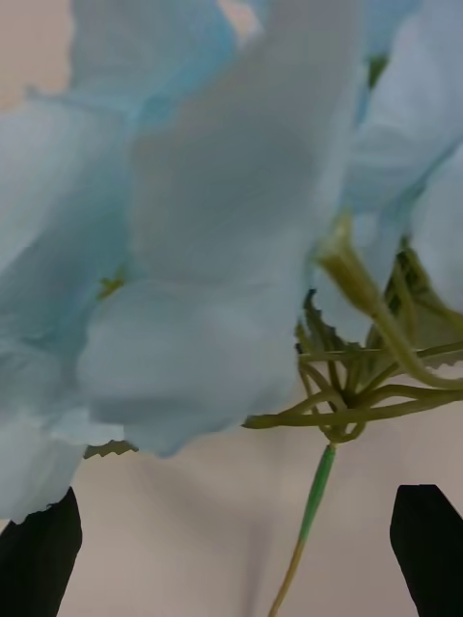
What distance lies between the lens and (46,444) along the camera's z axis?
0.070 meters

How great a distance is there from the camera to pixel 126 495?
0.160m

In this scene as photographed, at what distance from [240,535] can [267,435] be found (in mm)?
53

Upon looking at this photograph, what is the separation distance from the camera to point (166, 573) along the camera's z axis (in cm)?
17.2

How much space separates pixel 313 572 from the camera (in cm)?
16.1

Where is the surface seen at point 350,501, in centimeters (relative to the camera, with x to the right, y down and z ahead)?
(4.8, 7.5, 14.6)

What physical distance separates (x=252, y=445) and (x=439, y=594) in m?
0.074

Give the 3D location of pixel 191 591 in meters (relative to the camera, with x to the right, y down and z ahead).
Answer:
(-0.016, 0.131, 0.174)

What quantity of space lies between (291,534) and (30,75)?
0.617 feet

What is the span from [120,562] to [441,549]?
15.1cm

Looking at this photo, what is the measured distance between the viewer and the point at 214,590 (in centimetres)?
17.2

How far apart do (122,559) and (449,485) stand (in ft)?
0.473

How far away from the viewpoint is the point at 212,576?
6.67 inches

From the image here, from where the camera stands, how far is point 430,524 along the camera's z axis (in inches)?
3.19

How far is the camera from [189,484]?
0.153 metres

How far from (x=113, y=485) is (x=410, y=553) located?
11.7 centimetres

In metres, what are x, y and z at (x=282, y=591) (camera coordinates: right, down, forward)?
(0.025, 0.125, 0.166)

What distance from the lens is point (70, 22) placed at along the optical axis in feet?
0.344

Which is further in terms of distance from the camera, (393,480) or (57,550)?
(393,480)

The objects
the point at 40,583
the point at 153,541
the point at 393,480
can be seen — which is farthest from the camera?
the point at 153,541

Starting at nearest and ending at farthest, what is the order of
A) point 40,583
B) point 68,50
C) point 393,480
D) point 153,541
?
1. point 40,583
2. point 68,50
3. point 393,480
4. point 153,541

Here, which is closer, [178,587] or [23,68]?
[23,68]

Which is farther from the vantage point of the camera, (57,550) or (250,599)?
(250,599)
